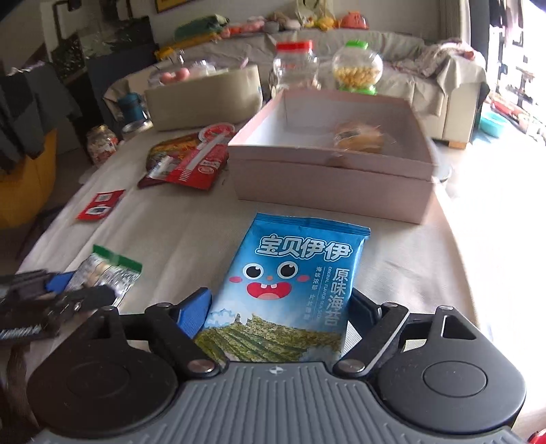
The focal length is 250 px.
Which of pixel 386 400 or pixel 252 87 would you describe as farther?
pixel 252 87

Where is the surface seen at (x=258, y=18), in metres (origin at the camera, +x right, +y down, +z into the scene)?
(-0.165, -1.813, 1.594)

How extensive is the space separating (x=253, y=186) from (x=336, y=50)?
78.40 inches

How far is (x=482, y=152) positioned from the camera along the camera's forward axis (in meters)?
1.36

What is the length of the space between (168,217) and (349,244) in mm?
215

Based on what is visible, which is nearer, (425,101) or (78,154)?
(425,101)

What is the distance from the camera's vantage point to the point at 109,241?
0.846 feet

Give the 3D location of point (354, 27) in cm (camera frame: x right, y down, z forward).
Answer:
(61.9, -164.0, 148.5)

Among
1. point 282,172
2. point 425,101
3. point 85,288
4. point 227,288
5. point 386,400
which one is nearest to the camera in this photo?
point 386,400

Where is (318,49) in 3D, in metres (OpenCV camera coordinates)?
(0.328, -1.448, 1.627)

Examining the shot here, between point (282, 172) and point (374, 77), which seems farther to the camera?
point (374, 77)

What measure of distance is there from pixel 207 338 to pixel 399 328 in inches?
3.26

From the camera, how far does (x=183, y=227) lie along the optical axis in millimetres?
259

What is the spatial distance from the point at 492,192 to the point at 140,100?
1.70m

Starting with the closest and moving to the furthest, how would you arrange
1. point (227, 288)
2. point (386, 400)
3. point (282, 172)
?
point (386, 400)
point (227, 288)
point (282, 172)

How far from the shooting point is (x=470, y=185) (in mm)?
1099

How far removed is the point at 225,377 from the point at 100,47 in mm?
2497

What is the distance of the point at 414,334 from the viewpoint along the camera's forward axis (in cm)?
7.8

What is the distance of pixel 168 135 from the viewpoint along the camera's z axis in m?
0.46

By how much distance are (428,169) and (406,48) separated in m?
2.07

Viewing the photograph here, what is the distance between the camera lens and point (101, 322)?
7.1 cm

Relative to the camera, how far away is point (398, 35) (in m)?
1.40

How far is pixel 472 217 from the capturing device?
0.94 metres
